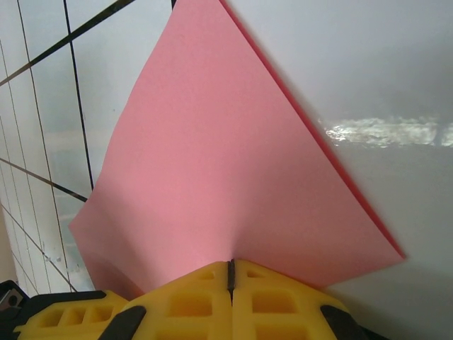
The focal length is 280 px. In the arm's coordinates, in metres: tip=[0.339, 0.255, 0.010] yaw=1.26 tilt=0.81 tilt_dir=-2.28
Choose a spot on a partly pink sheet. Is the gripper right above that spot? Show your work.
Partly pink sheet: pixel (216, 173)
Spot straight below the gripper: (236, 273)
Offset right in the picture ≈ -0.008 m
Offset up in the picture ≈ 0.033 m
Picture right, in the arm's axes = (cos(yaw), sin(yaw)) = (cos(1.26), sin(1.26)) = (0.306, 0.952)
Picture up, in the arm's axes = (-sin(yaw), cos(yaw)) = (-0.952, 0.306)
Move = offset right · picture right + offset up · picture up = -0.008 · (0.306, 0.952) + 0.033 · (-0.952, 0.306) = (-0.034, 0.002) m
New position = tip + move = (0.339, 0.255) + (-0.034, 0.002) = (0.305, 0.257) m
Length of the move = √((-0.034)² + 0.002²) = 0.034 m
Lined up (within 0.02 m)? 0.034 ≥ 0.02, so no
